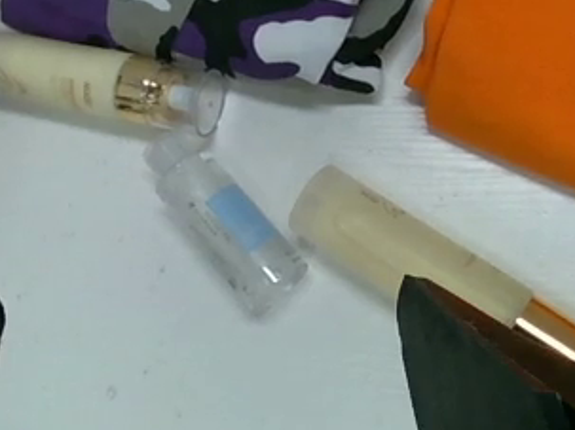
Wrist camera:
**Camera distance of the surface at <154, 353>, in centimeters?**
~45.8 cm

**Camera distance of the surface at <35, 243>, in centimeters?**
~48.8 cm

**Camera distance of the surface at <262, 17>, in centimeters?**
~42.5 cm

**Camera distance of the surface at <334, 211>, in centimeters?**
~40.3 cm

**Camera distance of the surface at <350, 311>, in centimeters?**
~43.3 cm

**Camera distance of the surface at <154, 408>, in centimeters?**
~45.4 cm

